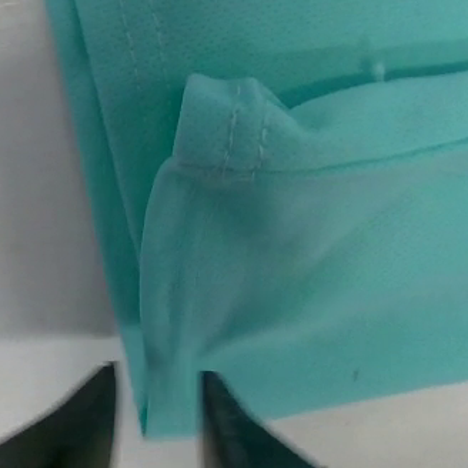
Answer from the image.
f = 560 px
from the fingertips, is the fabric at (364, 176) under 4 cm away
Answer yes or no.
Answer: no
